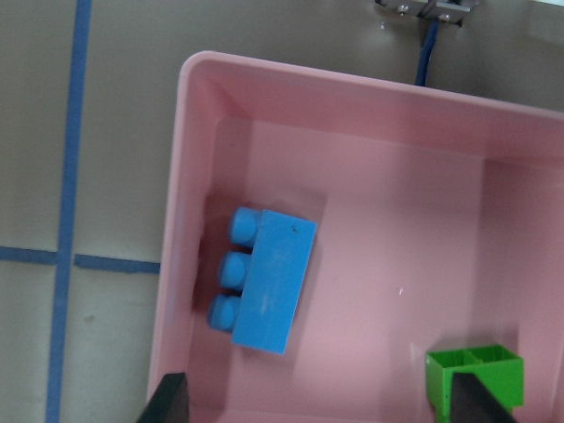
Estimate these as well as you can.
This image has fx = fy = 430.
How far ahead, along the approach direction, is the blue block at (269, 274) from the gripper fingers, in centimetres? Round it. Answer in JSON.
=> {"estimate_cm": 14}
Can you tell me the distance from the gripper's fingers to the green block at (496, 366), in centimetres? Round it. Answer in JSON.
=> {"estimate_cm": 22}
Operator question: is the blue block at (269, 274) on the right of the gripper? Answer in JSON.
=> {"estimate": false}
